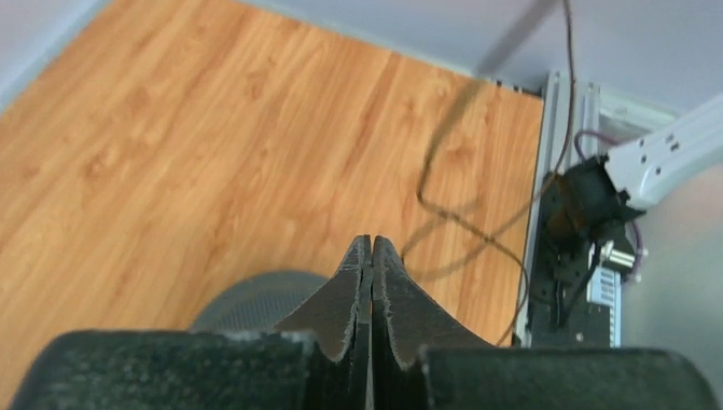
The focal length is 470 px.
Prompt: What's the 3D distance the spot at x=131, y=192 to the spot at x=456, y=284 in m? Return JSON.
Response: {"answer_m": 0.415}

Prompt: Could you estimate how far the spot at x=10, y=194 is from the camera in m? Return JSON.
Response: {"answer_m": 0.560}

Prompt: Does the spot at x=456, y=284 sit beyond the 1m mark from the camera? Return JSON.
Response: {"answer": false}

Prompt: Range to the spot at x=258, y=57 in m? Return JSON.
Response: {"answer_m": 0.712}

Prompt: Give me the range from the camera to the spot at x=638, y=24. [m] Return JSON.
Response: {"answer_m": 0.661}

